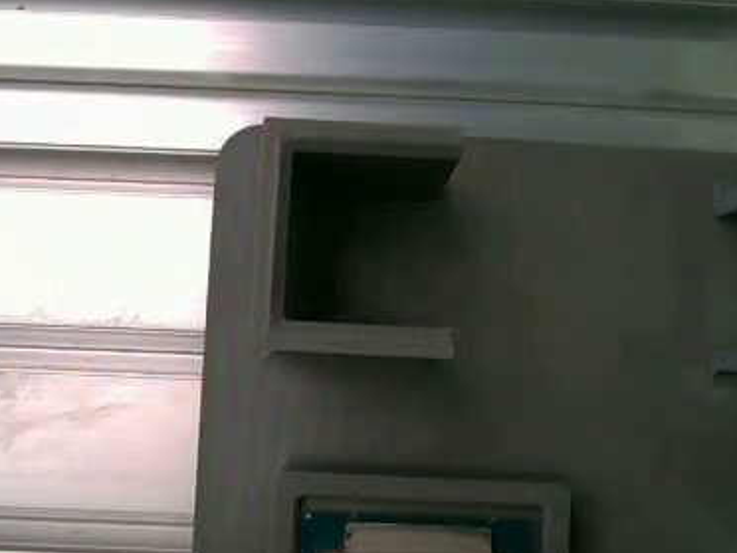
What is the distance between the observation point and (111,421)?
0.170m

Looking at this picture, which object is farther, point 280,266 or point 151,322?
point 151,322

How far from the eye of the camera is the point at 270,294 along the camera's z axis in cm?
12.7

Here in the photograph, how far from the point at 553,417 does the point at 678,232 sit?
4.8 cm

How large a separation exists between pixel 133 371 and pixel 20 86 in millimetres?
69

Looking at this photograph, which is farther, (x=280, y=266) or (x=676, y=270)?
(x=676, y=270)

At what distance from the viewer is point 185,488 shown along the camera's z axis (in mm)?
169

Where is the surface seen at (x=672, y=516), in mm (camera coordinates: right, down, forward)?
(64, 51, 165)

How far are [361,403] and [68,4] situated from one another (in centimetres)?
11.2

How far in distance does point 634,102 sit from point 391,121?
5.6 cm

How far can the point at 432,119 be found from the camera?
178mm

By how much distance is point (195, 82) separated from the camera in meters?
0.178

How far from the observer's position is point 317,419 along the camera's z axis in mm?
164

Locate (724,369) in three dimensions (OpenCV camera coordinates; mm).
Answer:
(75, 20, 164)

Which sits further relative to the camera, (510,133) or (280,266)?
(510,133)

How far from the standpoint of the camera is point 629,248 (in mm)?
169

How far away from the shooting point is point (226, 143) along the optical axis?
0.557ft

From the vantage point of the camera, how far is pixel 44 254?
0.567ft

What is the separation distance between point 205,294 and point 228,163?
1.14 inches

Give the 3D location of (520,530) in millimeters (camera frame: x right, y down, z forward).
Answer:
(30, 50, 153)
